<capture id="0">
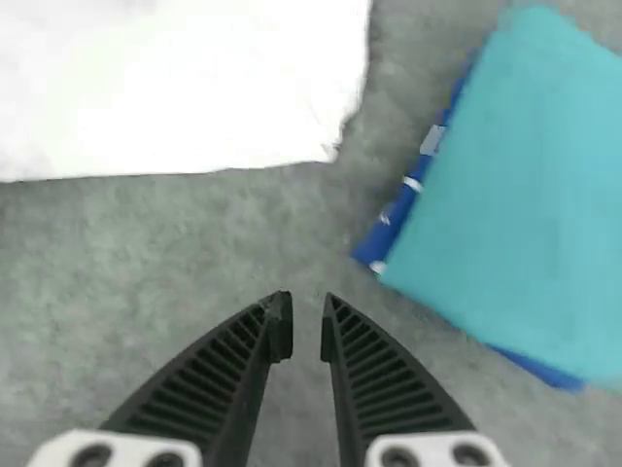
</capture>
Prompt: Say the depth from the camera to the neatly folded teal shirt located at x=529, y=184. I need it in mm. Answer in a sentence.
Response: In camera coordinates, the neatly folded teal shirt located at x=529, y=184 has a depth of 229 mm.

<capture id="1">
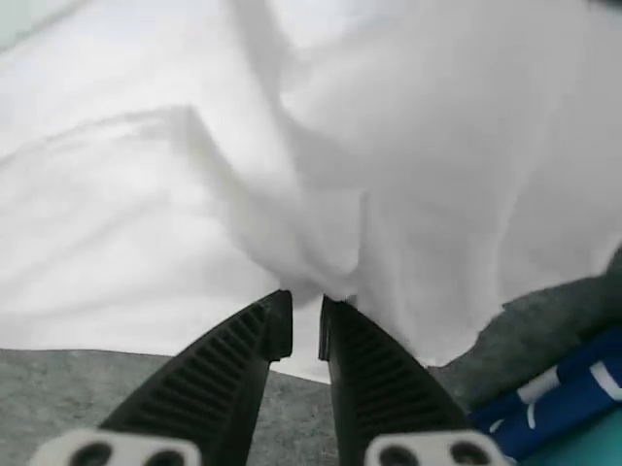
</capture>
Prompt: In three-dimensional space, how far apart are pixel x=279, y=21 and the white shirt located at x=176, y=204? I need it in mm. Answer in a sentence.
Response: A straight line from pixel x=279, y=21 to the white shirt located at x=176, y=204 would be 56 mm long.

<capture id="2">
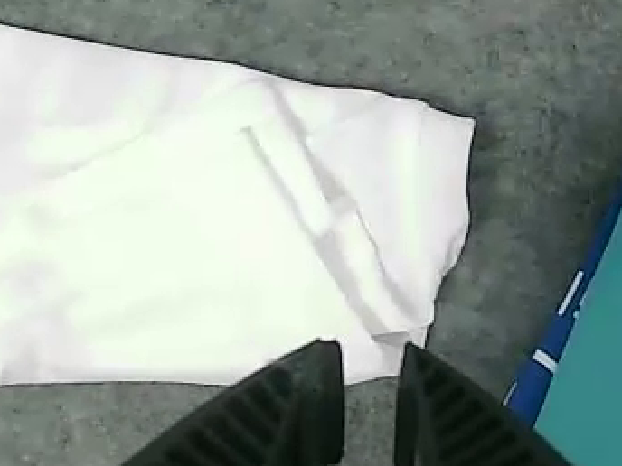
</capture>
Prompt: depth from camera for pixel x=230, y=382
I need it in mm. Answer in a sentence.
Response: Looking through the camera, pixel x=230, y=382 is about 310 mm away.

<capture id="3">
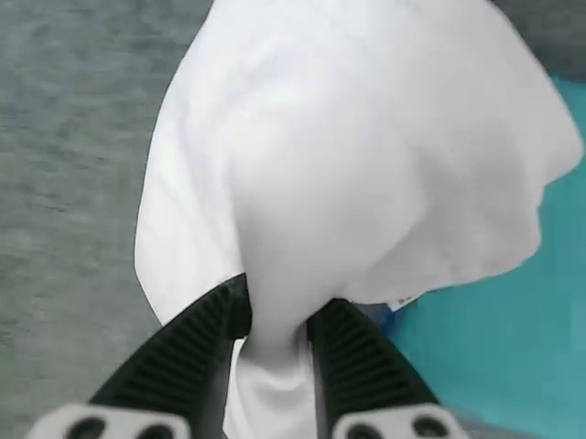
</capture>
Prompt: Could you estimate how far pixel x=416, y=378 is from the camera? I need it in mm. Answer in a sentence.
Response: Pixel x=416, y=378 sits 88 mm from the camera.

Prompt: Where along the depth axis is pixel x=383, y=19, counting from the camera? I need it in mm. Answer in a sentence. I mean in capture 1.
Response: Seen from the camera, pixel x=383, y=19 lies at a depth of 94 mm.

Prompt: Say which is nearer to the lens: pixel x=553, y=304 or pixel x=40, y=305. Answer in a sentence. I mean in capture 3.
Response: Looking at pixel x=553, y=304 and pixel x=40, y=305, the camera sits closer to pixel x=553, y=304.

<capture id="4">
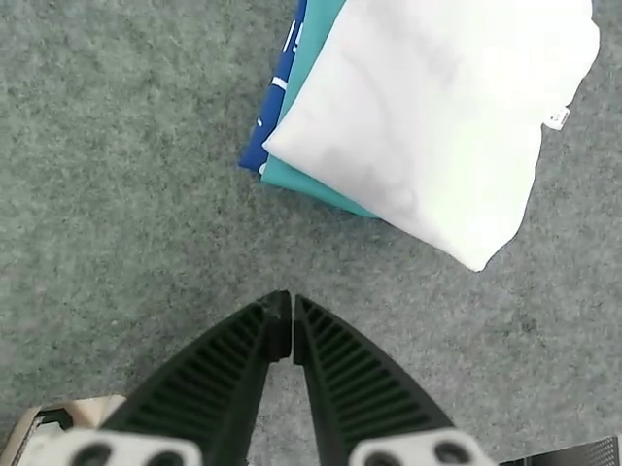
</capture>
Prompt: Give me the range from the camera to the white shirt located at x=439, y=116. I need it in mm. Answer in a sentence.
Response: In this image, the depth of the white shirt located at x=439, y=116 is roughly 234 mm.

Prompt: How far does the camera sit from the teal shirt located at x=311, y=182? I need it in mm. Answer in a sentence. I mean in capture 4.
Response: The estimated depth of the teal shirt located at x=311, y=182 from the camera is 243 mm.

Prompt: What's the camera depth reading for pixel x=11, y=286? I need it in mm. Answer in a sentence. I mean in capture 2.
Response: Pixel x=11, y=286 lies at roughly 310 mm from the camera.

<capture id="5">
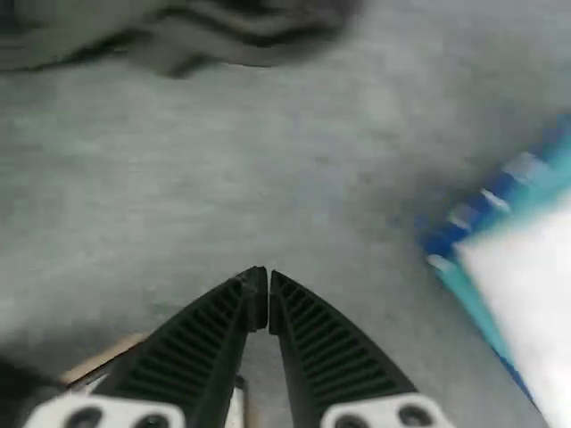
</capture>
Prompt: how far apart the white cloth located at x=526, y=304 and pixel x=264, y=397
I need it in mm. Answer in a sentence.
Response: Measured in 3D, the distance from the white cloth located at x=526, y=304 to pixel x=264, y=397 is 169 mm.

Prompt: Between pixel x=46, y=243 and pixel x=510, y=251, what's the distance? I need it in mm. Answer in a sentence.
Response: The 3D distance between pixel x=46, y=243 and pixel x=510, y=251 comes to 261 mm.

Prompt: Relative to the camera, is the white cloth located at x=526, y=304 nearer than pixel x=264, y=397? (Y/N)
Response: Y

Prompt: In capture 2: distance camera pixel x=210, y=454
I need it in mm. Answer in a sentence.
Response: By my estimate, pixel x=210, y=454 is 105 mm from the camera.

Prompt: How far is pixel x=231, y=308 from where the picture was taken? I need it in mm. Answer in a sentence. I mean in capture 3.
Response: Along the camera's viewing axis, pixel x=231, y=308 is 113 mm out.

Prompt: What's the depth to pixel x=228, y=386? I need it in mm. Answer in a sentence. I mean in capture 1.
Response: Pixel x=228, y=386 is at a depth of 92 mm.

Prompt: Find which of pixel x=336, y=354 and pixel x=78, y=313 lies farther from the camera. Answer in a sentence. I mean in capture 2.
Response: Of pixel x=336, y=354 and pixel x=78, y=313, the one with the larger depth is pixel x=78, y=313.

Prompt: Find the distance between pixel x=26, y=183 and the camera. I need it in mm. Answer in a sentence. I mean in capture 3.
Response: The distance between the lens and pixel x=26, y=183 is 226 mm.

